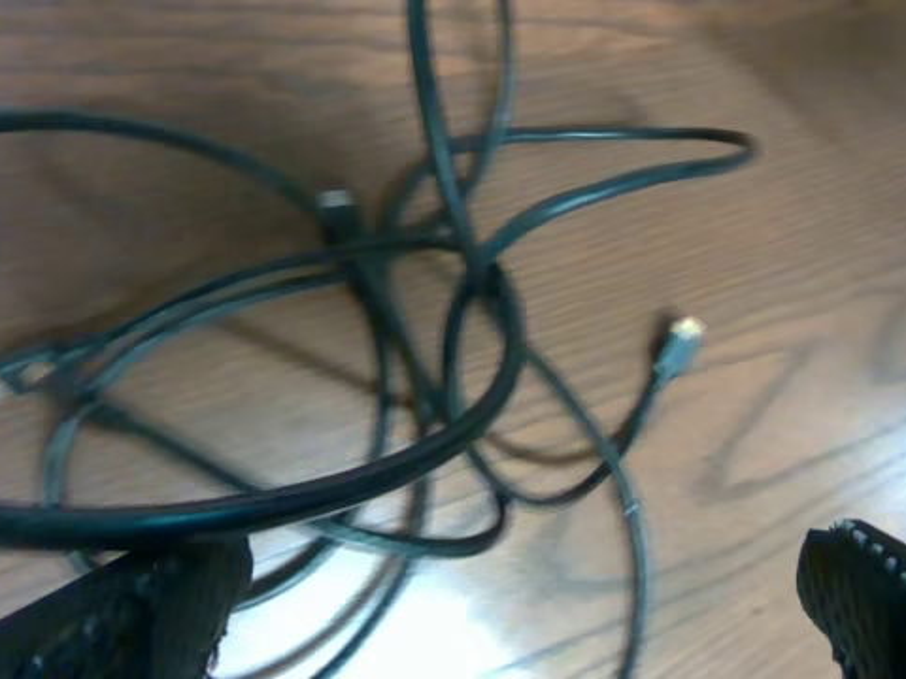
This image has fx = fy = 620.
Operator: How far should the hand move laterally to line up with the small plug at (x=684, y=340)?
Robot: 7.5 cm right
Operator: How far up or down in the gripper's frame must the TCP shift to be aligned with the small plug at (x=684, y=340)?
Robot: 6.0 cm down
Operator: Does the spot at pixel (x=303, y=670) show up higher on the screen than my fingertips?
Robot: no
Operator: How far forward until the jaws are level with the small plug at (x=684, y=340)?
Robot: approx. 19.9 cm
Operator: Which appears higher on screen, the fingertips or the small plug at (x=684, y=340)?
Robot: the small plug at (x=684, y=340)
